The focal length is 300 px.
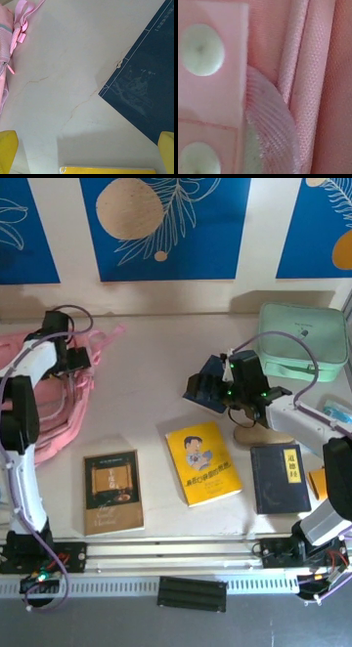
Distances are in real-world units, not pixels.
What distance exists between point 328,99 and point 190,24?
45mm

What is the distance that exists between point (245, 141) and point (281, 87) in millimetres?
19

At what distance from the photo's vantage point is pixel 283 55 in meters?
0.08

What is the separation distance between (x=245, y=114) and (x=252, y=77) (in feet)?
0.04

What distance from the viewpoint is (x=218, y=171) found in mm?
88

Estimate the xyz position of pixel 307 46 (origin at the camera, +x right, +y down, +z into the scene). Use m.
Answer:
(0.012, -0.011, 0.080)

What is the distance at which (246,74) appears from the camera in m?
0.09

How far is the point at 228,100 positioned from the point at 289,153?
23mm

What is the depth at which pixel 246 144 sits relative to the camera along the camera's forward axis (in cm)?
8.5

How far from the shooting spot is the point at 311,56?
8.0cm

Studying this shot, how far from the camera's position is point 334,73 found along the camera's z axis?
84 mm

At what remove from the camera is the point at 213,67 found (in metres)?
0.09

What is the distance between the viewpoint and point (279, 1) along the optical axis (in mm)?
85

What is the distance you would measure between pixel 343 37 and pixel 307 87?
0.02 metres

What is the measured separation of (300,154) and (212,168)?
27 millimetres

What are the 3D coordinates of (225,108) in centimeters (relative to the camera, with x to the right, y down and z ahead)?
(-1.1, 0.6, 8.7)

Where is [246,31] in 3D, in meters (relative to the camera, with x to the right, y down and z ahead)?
(-0.005, -0.015, 0.083)

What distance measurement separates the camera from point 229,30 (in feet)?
0.28
